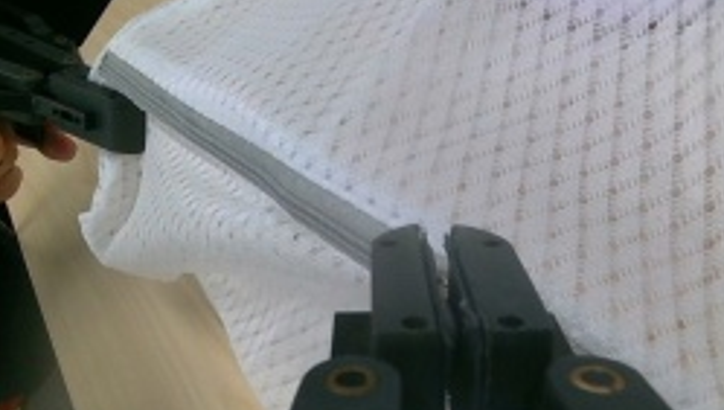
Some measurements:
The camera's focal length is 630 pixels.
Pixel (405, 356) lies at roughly 3 in from the camera.
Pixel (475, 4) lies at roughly 8 in from the camera.
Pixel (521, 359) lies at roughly 3 in from the camera.
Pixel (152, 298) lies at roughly 13 in from the camera.
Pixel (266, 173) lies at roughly 7 in from the camera.
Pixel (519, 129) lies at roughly 7 in from the camera.
